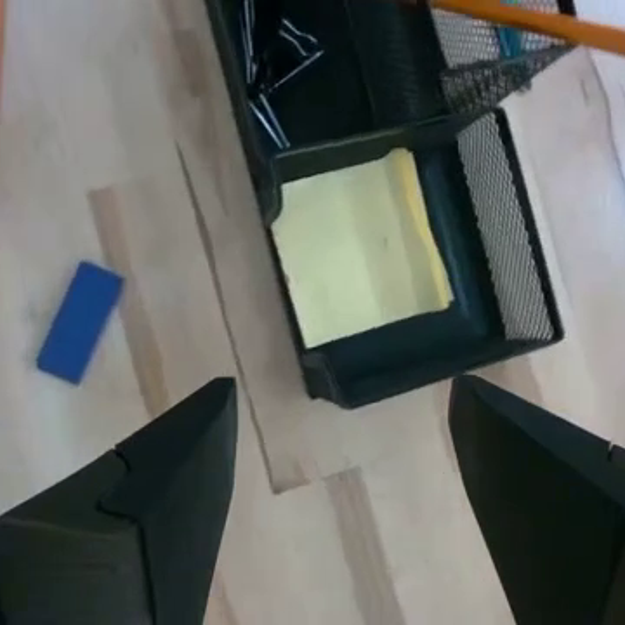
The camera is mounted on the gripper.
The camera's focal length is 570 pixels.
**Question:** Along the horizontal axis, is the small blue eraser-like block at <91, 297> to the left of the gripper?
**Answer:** yes

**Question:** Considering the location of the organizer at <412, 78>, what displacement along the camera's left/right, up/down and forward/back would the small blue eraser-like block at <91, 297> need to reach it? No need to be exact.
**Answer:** right 14 cm; up 10 cm; forward 3 cm

